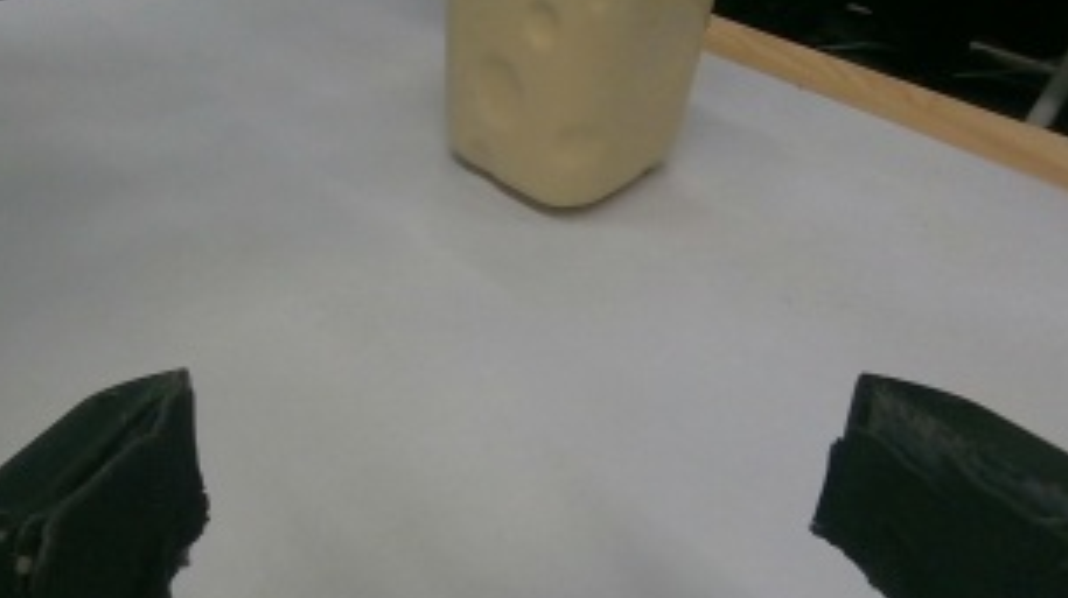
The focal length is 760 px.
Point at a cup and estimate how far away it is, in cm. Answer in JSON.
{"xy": [579, 64], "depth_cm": 26.6}
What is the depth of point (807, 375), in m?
0.26
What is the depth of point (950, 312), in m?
0.28
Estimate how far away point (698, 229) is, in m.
0.31
